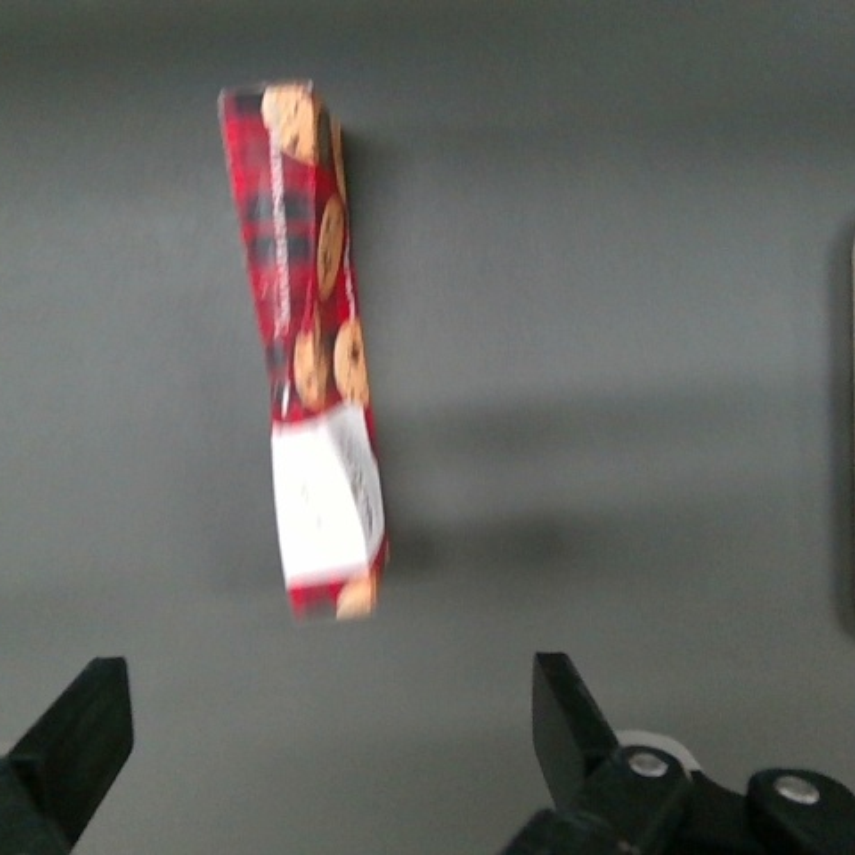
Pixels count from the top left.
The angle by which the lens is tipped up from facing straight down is 10°.
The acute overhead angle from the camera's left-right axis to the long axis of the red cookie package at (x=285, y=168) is 85°.
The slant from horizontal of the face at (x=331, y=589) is 10°.
